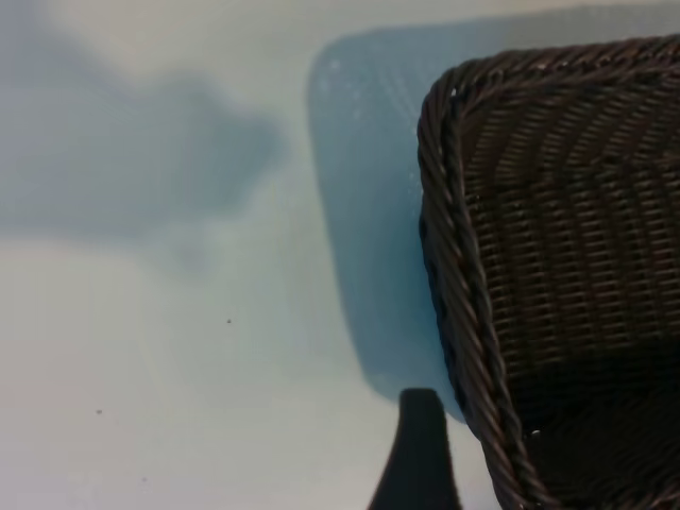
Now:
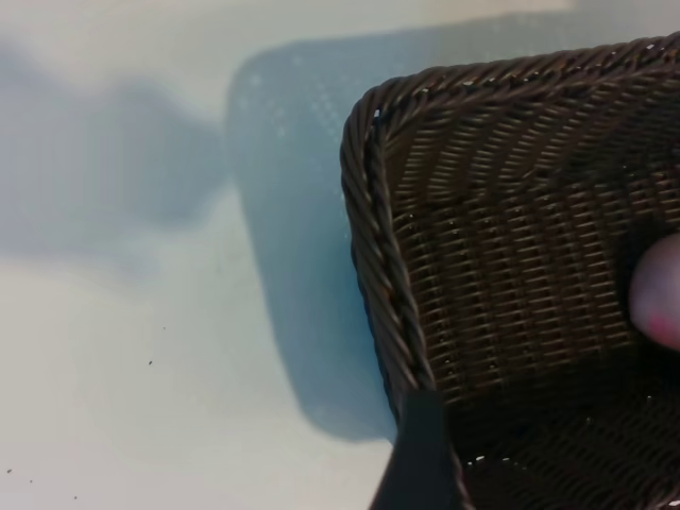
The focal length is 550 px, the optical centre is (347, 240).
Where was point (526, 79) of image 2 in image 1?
[598, 64]
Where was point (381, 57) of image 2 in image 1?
[454, 45]
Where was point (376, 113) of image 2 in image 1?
[453, 91]
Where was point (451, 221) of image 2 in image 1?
[516, 203]
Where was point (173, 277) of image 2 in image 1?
[256, 245]
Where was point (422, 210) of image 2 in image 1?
[489, 192]
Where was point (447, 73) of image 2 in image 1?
[523, 56]
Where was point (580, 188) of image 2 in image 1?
[647, 176]
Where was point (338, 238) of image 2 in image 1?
[406, 216]
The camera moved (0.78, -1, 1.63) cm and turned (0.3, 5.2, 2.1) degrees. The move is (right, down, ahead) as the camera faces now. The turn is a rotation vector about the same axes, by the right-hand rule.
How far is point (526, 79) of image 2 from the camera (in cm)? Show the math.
Match in image 1: (598, 64)
Lens distortion: small
Corrected for the turn = (598, 64) rotated by (-0.3, -5.2, -2.1) degrees = (533, 65)
Shift in y = 65 - 79 = -14 px
Pixels from centre = 65 - 240 = -175 px
Depth = (focal length × move down - pixels from centre × move ahead) / shift = (550 × (-1) - (-175) × 1.63) / (-14) = (-550 - (-285.25)) / (-14) = -264.75 / (-14) = 18.9 cm
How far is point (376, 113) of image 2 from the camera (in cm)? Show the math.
Match in image 1: (453, 91)
Lens distortion: small
Corrected for the turn = (453, 91) rotated by (-0.3, -5.2, -2.1) degrees = (397, 93)
Shift in x = 397 - 376 = 21 px
Pixels from centre = 397 - 347 = 50 px
Depth = (focal length × move right - pixels from centre × move ahead) / shift = (550 × 0.78 - 50 × 1.63) / 21 = (429 - 81.5) / 21 = 347.5 / 21 = 16.5 cm
